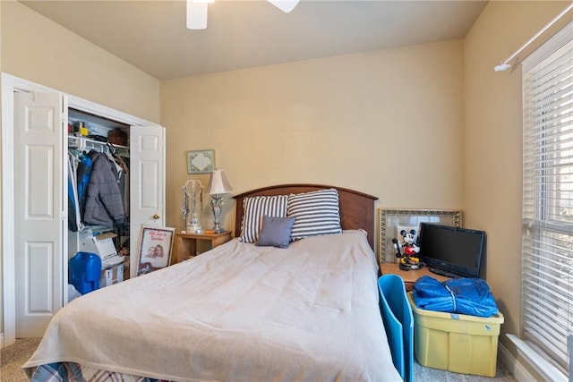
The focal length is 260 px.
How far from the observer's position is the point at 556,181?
1.37 meters

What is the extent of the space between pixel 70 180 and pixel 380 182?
316 centimetres

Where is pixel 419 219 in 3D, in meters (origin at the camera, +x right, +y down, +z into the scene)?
(1.31, 0.28, 2.52)

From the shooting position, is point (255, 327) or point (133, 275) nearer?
point (255, 327)

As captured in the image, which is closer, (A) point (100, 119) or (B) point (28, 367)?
(B) point (28, 367)

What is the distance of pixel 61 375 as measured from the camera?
43.1 inches

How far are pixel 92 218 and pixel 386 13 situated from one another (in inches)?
137

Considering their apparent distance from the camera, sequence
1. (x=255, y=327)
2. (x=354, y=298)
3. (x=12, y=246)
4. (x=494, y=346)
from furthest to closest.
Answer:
(x=12, y=246)
(x=494, y=346)
(x=354, y=298)
(x=255, y=327)

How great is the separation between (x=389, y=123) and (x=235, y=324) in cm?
240

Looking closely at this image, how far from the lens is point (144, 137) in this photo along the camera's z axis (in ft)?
9.87

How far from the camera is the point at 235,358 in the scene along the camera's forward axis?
867 mm

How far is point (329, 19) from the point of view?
216 cm

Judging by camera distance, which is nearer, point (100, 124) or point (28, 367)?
point (28, 367)

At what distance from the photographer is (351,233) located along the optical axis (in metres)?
2.34

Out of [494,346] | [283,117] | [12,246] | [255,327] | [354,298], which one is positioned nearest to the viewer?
[255,327]

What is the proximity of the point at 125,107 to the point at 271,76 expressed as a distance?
5.66ft

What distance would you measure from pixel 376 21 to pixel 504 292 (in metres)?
2.29

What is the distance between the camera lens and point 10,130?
1970 mm

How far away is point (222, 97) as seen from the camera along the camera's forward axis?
3.13 m

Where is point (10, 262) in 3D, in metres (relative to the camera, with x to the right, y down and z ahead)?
(-2.13, 0.55, 1.98)

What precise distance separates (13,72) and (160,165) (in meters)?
1.35

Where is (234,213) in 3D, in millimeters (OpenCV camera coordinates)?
(-633, 271, 3096)

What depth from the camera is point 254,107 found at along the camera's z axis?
3018 mm
